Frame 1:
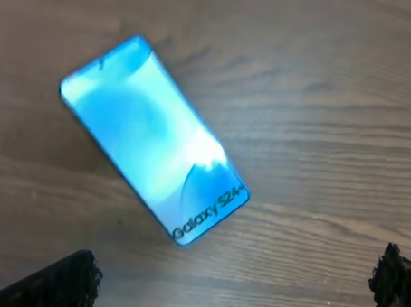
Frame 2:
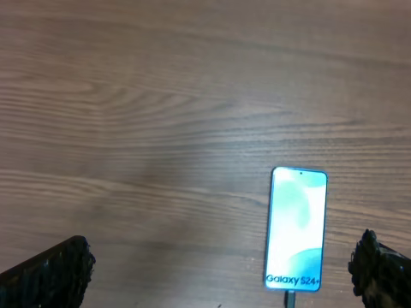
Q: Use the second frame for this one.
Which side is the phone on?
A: right
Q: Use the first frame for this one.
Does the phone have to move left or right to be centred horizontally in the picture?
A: right
